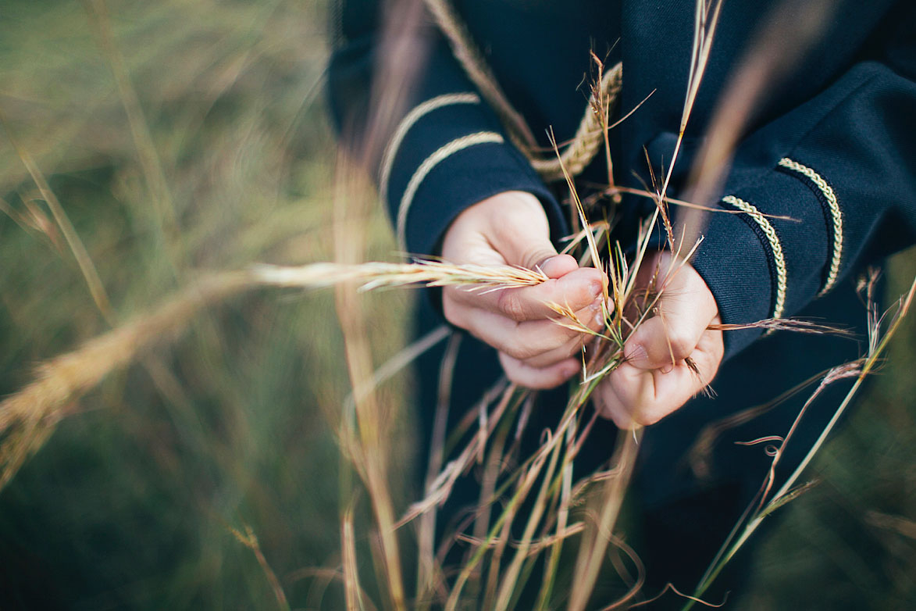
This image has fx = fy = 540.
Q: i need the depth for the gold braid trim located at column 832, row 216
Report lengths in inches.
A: Estimated at 12.0in.
